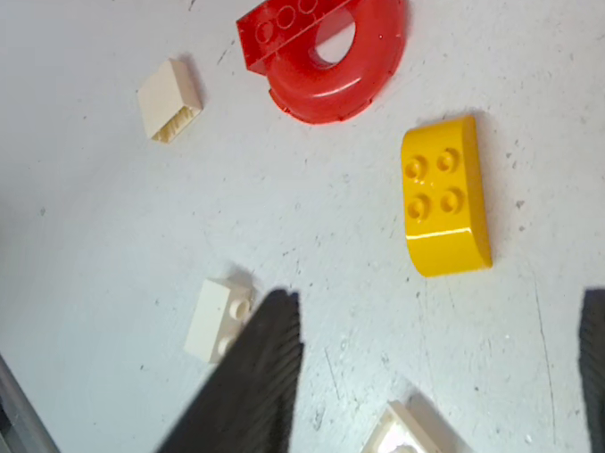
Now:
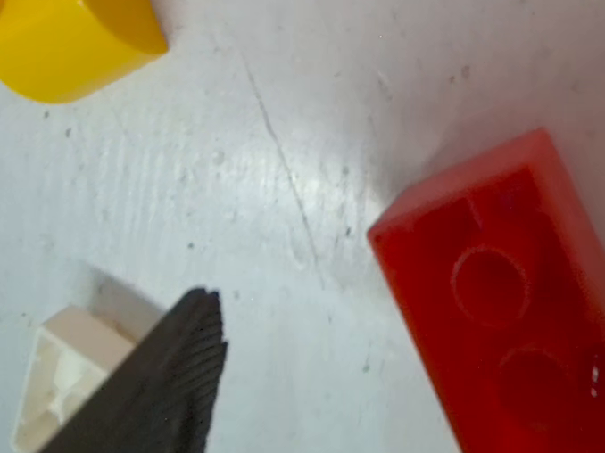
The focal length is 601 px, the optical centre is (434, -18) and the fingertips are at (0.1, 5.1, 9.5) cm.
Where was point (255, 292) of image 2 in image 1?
[510, 432]
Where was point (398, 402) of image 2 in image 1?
out of view
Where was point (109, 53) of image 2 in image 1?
[470, 259]
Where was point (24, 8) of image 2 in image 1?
[437, 222]
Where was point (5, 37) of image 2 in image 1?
[426, 235]
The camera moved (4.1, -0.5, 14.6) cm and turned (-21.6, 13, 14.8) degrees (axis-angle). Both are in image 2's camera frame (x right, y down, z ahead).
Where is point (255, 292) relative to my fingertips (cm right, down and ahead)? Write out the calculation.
Match in image 1: (510, 432)
Lens distortion: small
Without the rotation = (510, 432) rotated by (21.6, -13, -14.8) degrees = (438, 132)
Shift in x = 438 - 255 = 183 px
Pixels from centre = 438 - 434 = 4 px
Depth = (focal length * move right - pixels from centre * move ahead) / shift = (601 * 4.1 - 4 * 14.6) / 183 = (2464.1 - 58.4) / 183 = 2405.7 / 183 = 13.1 cm
Right of the camera: about -3.9 cm
Down from the camera: about 6.3 cm
From the fingertips = (right, down, depth) - fingertips = (-3.9, 6.3, 13.1) - (0.1, 5.1, 9.5) = (-4.0, 1.2, 3.6) cm
Is that point where the fingertips would close? no
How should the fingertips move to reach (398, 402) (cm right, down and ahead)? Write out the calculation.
Match in image 1: out of view, so can't triangulate
Depth: about 12.9 cm
Right of the camera: about -0.8 cm
Down from the camera: about 8.4 cm
From the fingertips = (right, down, depth) - fingertips = (-0.8, 8.4, 12.9) - (0.1, 5.1, 9.5) = (-0.9, 3.3, 3.4) cm
Is that point where the fingertips would close? no
